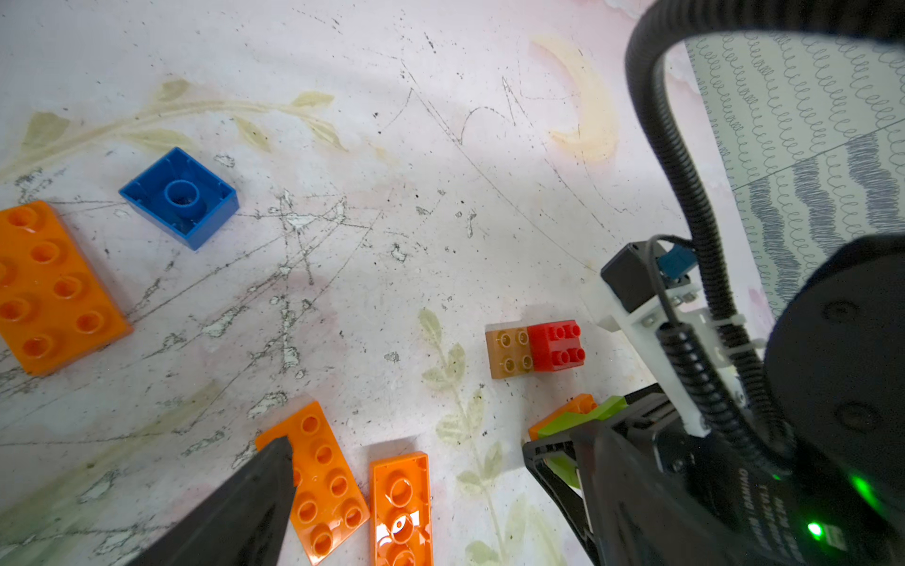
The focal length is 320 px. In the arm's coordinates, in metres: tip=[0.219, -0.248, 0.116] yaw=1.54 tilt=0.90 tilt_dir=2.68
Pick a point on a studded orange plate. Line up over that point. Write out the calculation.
Studded orange plate: pixel (322, 486)
Going straight down, the gripper lands at: (362, 424)
Offset right in the picture: about -0.020 m
Offset up in the picture: about -0.026 m
Picture right, in the arm's axes = (cos(yaw), sin(yaw)) = (cos(1.54), sin(1.54)) = (0.031, 1.000)
Picture up, in the arm's axes = (-sin(yaw), cos(yaw)) = (-1.000, 0.031)
Move = offset right * picture right + offset up * picture up = -0.020 * (0.031, 1.000) + (-0.026) * (-1.000, 0.031) = (0.025, -0.021) m
New position = tip + move = (0.219, -0.248) + (0.025, -0.021) = (0.244, -0.269) m
Length of the move = sqrt(0.025^2 + (-0.021)^2) = 0.033 m
Already lined up (within 0.02 m)? 0.033 >= 0.02, so no
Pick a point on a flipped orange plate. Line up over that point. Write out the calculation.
Flipped orange plate: pixel (400, 503)
Going straight down, the gripper lands at: (362, 424)
Offset right in the picture: about 0.021 m
Offset up in the picture: about -0.037 m
Picture right, in the arm's axes = (cos(yaw), sin(yaw)) = (cos(1.54), sin(1.54)) = (0.031, 1.000)
Picture up, in the arm's axes = (-sin(yaw), cos(yaw)) = (-1.000, 0.031)
Move = offset right * picture right + offset up * picture up = 0.021 * (0.031, 1.000) + (-0.037) * (-1.000, 0.031) = (0.038, 0.020) m
New position = tip + move = (0.219, -0.248) + (0.038, 0.020) = (0.257, -0.228) m
Length of the move = sqrt(0.038^2 + 0.020^2) = 0.043 m
Already lined up (within 0.02 m)? 0.043 >= 0.02, so no
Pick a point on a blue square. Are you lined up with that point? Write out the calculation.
Blue square: pixel (180, 195)
Going straight down, the gripper lands at: (362, 424)
Offset right in the picture: about -0.101 m
Offset up in the picture: about 0.102 m
Picture right, in the arm's axes = (cos(yaw), sin(yaw)) = (cos(1.54), sin(1.54)) = (0.031, 1.000)
Picture up, in the arm's axes = (-sin(yaw), cos(yaw)) = (-1.000, 0.031)
Move = offset right * picture right + offset up * picture up = -0.101 * (0.031, 1.000) + 0.102 * (-1.000, 0.031) = (-0.105, -0.098) m
New position = tip + move = (0.219, -0.248) + (-0.105, -0.098) = (0.114, -0.346) m
Length of the move = sqrt((-0.105)^2 + (-0.098)^2) = 0.144 m
Lined up (within 0.02 m)? 0.144 >= 0.02, so no
